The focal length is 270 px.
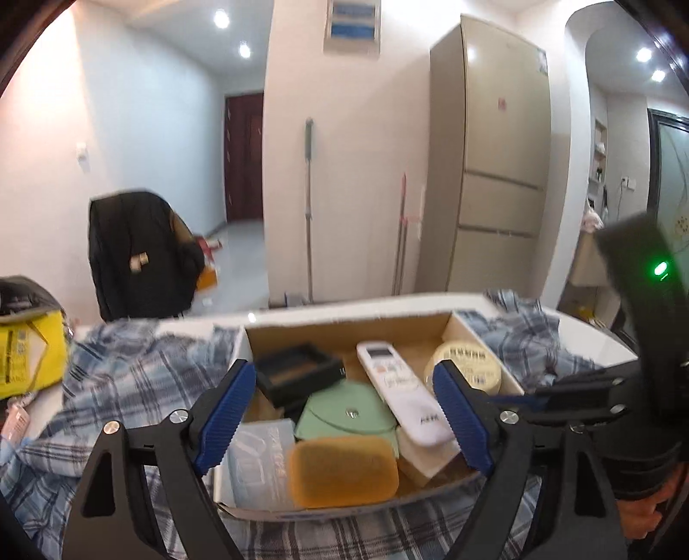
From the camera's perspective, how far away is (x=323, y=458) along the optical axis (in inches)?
5.01

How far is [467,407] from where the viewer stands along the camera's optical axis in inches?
3.06

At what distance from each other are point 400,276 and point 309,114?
104.2cm

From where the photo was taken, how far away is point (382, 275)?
65.67 inches

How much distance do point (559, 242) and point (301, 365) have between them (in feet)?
5.523

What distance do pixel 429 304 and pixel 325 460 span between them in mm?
327

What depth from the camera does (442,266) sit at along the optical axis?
1.272 metres

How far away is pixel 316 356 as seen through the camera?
0.794ft

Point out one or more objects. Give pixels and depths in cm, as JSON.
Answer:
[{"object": "round cream tin", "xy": [467, 364], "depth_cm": 20.8}, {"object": "green pouch", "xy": [345, 416], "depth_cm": 17.8}, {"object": "orange soap case", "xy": [342, 472], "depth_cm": 12.3}, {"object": "black tray", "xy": [297, 375], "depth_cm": 20.2}, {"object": "cardboard box", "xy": [345, 330], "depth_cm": 27.9}, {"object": "white remote", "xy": [400, 388], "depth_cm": 20.7}]

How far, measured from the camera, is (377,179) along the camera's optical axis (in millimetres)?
1409

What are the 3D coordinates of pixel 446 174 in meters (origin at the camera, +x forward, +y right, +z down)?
(1.137, 0.500, -0.567)

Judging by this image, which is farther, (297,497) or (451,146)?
(451,146)

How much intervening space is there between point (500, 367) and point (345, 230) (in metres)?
1.387

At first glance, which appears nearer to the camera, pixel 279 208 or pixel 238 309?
pixel 279 208

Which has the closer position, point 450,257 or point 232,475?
point 232,475

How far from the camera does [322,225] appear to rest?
150.1cm

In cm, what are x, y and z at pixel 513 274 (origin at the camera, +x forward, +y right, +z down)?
(118.8, 88.6, -8.5)

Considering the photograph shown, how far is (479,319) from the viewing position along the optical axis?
13.79 inches
